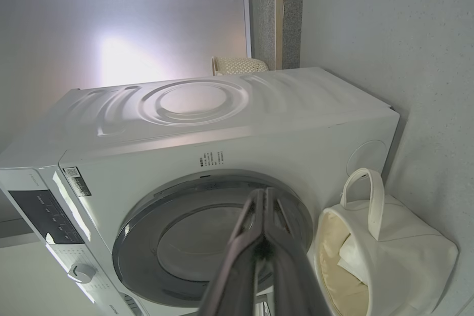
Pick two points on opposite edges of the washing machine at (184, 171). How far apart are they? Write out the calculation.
Actual size ≈ 90.1 cm
Edges: (62, 266), (319, 68)
Size in pixels = √((319 - 62)² + (266 - 68)²) = 324 px
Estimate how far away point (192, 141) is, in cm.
47.3
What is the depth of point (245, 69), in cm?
105.4
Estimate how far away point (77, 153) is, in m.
0.439
